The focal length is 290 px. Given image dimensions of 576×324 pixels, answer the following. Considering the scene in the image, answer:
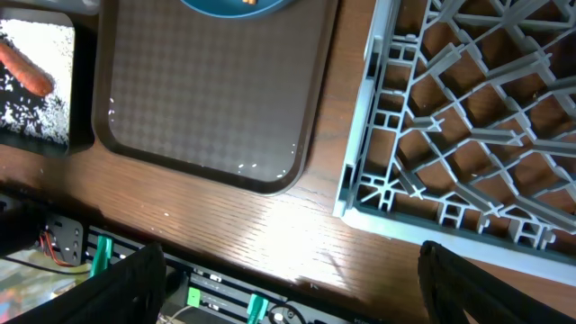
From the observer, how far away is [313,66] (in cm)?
32.1

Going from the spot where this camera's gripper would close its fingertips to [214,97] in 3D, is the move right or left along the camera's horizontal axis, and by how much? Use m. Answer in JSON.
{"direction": "left", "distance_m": 0.086}

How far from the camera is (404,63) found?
28.5 cm

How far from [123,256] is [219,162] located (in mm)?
200

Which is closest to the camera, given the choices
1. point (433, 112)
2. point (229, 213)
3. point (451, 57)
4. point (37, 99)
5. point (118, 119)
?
point (451, 57)

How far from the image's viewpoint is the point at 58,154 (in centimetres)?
40.4

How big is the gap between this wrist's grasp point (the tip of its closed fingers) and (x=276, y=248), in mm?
276

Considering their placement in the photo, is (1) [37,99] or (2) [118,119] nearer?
(2) [118,119]

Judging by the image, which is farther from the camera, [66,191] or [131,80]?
[66,191]

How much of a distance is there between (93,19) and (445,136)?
46.2 centimetres

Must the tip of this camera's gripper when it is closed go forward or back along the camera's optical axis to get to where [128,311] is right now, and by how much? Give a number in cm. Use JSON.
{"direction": "back", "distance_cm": 2.0}

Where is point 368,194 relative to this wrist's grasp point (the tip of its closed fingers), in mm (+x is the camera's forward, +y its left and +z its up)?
(214, -88, -1)

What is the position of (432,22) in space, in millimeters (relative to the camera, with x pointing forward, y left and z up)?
(273, -139, 131)

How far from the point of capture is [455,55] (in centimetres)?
25.5

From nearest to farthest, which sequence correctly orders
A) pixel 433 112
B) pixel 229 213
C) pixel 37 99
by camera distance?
1. pixel 433 112
2. pixel 229 213
3. pixel 37 99

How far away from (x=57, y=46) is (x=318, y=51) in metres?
0.373

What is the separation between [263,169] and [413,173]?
0.543 feet

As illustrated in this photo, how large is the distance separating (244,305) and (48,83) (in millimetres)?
414

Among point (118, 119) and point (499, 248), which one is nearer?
point (499, 248)

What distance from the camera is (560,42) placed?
10.08 inches

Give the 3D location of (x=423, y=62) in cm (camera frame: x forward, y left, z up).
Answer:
(27.9, -13.3, 9.4)

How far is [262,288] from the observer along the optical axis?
35.2 centimetres

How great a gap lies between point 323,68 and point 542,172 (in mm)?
232

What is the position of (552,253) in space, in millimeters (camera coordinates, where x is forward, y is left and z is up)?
(269, -248, -86)

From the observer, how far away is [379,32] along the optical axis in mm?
211

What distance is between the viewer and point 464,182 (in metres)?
0.288

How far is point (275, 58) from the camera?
0.332 metres
